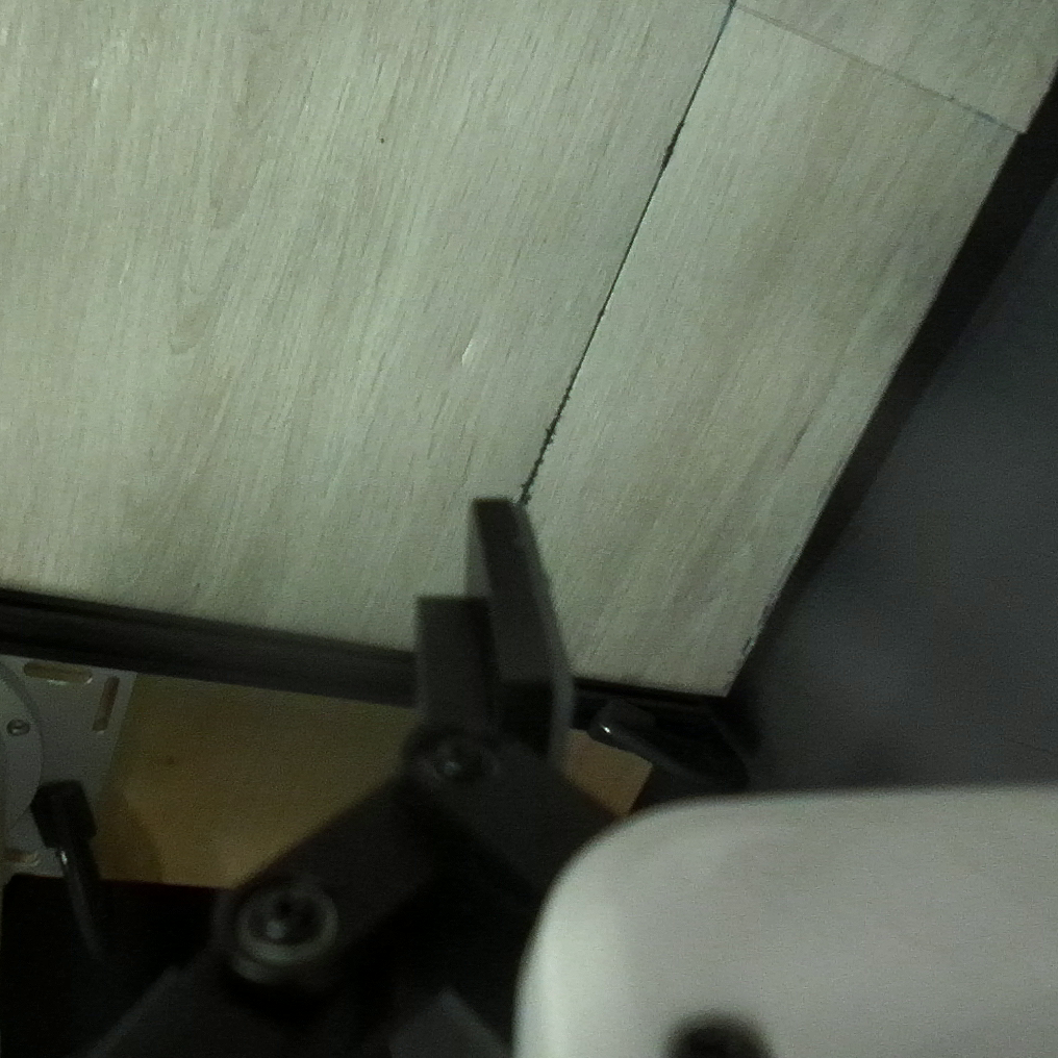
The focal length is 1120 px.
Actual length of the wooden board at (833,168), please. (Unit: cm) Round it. ~29 cm
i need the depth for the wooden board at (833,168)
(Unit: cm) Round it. ~46 cm
